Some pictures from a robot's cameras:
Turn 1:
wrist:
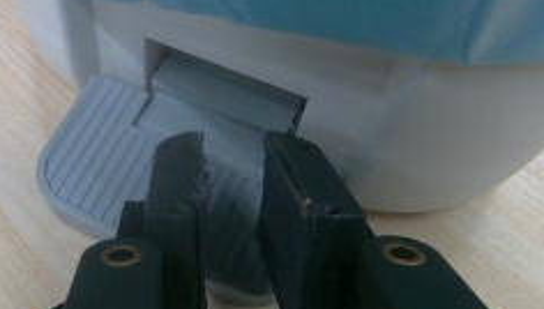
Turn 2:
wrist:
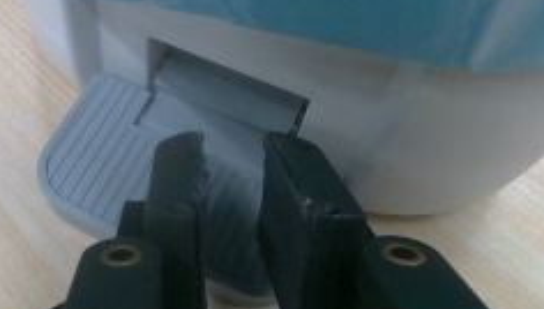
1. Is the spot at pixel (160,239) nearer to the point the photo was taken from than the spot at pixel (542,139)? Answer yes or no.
yes
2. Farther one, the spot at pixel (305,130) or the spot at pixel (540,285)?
the spot at pixel (540,285)
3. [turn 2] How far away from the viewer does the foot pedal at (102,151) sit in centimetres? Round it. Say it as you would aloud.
ten centimetres
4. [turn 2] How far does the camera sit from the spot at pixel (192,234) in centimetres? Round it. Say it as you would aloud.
seven centimetres
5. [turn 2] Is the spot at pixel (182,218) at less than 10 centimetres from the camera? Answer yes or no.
yes
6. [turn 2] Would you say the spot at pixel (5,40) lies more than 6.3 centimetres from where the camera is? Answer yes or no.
yes
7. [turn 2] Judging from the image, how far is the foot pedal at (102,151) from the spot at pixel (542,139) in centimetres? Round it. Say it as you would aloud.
nine centimetres
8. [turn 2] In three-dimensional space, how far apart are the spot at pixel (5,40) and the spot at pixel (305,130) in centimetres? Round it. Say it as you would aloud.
eleven centimetres
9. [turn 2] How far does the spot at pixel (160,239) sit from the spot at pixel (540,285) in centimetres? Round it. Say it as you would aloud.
eleven centimetres
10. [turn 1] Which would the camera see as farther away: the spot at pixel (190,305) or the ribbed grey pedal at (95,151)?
the ribbed grey pedal at (95,151)
